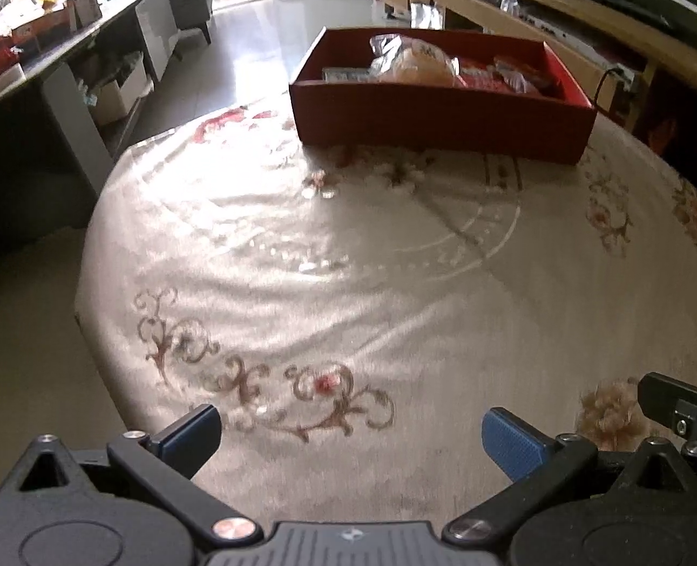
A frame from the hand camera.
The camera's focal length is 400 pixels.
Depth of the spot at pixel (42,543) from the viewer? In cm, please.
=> 4.0 cm
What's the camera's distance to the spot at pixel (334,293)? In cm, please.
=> 26.5 cm
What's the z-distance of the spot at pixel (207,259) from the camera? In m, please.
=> 0.292 m
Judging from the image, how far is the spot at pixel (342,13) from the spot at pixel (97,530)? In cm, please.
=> 211.5 cm
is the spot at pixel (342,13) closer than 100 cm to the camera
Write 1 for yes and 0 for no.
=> 0
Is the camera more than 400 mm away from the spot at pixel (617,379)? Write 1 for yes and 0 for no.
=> 0
